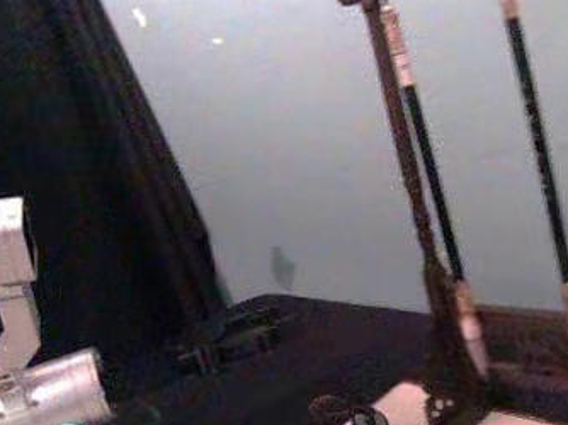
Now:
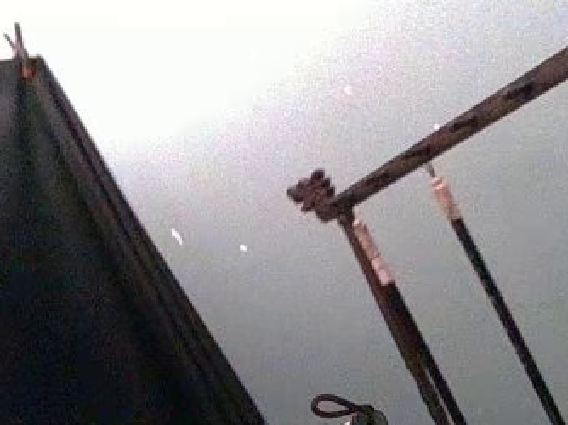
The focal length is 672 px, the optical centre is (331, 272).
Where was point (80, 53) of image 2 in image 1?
out of view
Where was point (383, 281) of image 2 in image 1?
[402, 82]
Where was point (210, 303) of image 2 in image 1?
[166, 99]
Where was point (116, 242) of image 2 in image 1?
[67, 11]
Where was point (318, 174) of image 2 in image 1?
out of view
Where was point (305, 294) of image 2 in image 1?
[278, 103]
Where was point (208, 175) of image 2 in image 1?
out of view
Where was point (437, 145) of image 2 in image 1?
out of view
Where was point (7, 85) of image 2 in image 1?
out of view
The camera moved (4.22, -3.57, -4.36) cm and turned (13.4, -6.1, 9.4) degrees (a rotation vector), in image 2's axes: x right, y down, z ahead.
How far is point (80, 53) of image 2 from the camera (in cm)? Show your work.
Same point in image 1: out of view, so can't triangulate
Depth by eye ≈ 106.4 cm
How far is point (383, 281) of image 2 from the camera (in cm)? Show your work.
Same point in image 1: (402, 82)
Lens distortion: small
Corrected for the turn = (402, 82) rotated by (-13.4, 6.1, -9.4) degrees = (452, 227)
Shift in x = 452 - 383 = 69 px
Pixels from centre = 452 - 331 = 121 px
Depth = (focal length × move right - pixels from centre × move ahead) / shift = (672 × 4.22 - 121 × (-4.36)) / 69 = (2835.84 - (-527.56)) / 69 = 3363.4 / 69 = 48.7 cm
